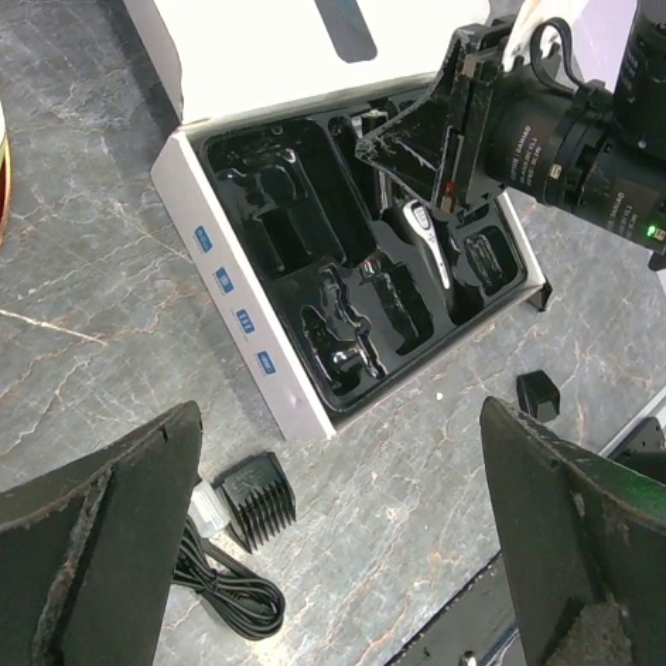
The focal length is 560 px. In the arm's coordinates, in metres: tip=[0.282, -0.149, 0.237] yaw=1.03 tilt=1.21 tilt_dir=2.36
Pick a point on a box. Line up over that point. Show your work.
Box: at (250, 71)
Spot straight below the gripper: (142, 453)
Offset right in the picture ≈ 0.030 m
Offset up in the picture ≈ 0.238 m
Picture right, in the arm's axes = (cos(yaw), sin(yaw)) = (cos(1.03), sin(1.03)) = (0.515, 0.857)
Picture up, in the arm's axes = (-sin(yaw), cos(yaw)) = (-0.857, 0.515)
Move = offset right * picture right + offset up * picture up = 0.030 * (0.515, 0.857) + 0.238 * (-0.857, 0.515) = (-0.189, 0.148) m
Target = tip + move = (0.282, -0.149) + (-0.189, 0.148) = (0.093, -0.001) m
Length of the move = sqrt((-0.189)^2 + 0.148^2) = 0.240 m
Already lined up (within 0.02 m)? 0.240 >= 0.02, so no
